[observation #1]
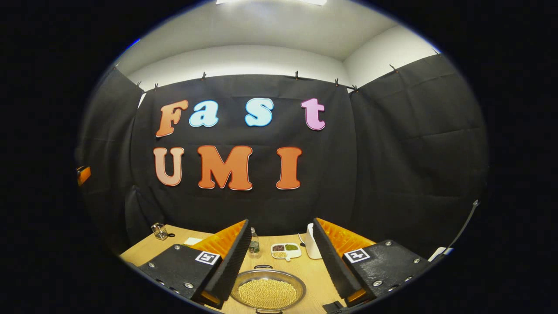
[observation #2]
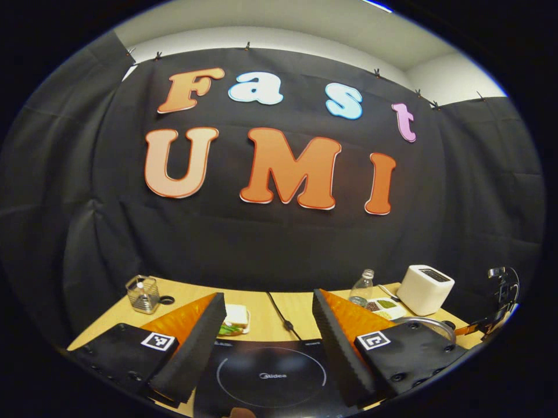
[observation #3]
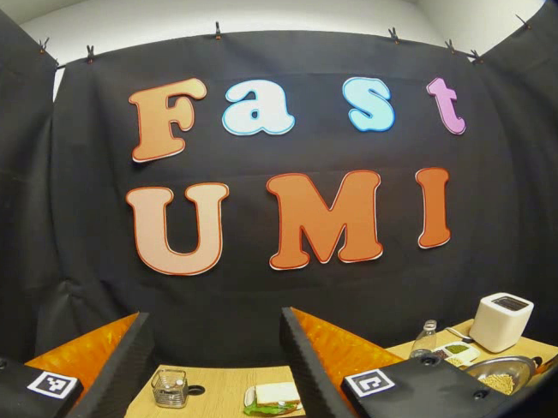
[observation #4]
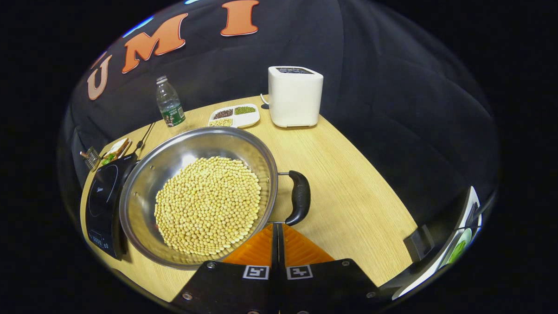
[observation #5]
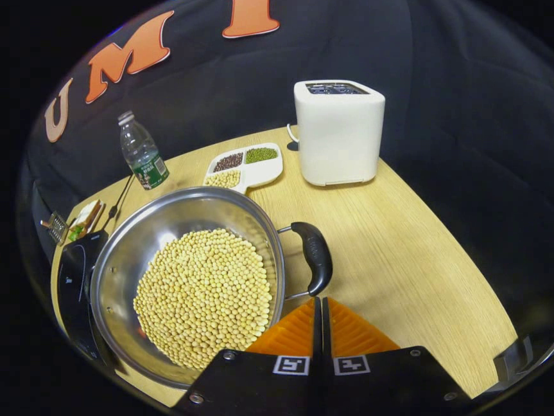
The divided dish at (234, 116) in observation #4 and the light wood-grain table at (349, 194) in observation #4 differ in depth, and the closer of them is the light wood-grain table.
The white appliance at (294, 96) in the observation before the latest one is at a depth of 0.303m.
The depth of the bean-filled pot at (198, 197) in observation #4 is 0.207m.
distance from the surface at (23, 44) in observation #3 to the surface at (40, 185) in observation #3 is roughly 0.617m
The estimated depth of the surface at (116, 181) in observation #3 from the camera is 0.775m.
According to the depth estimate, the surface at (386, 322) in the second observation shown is 0.080m from the camera.
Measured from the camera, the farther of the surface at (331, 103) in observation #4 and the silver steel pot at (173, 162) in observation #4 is the surface at (331, 103) in observation #4.
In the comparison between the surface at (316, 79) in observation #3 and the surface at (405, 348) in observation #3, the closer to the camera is the surface at (405, 348) in observation #3.
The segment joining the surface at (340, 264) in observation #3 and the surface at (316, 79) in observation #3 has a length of 0.696m.
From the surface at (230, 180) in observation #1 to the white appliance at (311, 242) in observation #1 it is 0.592m.
